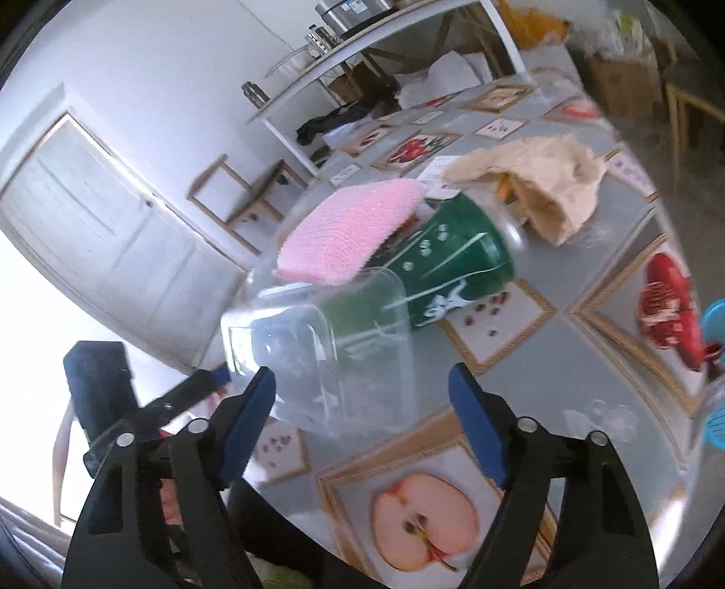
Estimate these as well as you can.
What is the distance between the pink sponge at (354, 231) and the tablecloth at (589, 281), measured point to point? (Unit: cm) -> 15.5 cm
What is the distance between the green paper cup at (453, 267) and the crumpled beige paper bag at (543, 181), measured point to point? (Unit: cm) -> 10.5 cm
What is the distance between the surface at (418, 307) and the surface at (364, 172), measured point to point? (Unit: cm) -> 35.5 cm
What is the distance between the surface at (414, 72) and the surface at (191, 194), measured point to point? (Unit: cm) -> 138.3 cm
